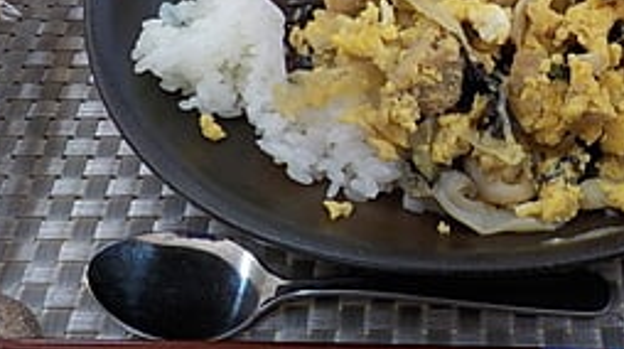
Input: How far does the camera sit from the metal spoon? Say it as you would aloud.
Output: forty-six centimetres
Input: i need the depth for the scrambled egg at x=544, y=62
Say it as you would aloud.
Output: forty-eight centimetres
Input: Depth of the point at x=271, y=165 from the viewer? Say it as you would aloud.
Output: forty-nine centimetres
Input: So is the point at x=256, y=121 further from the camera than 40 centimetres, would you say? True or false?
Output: true
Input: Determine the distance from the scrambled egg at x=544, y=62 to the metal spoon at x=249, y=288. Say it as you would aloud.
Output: eleven centimetres
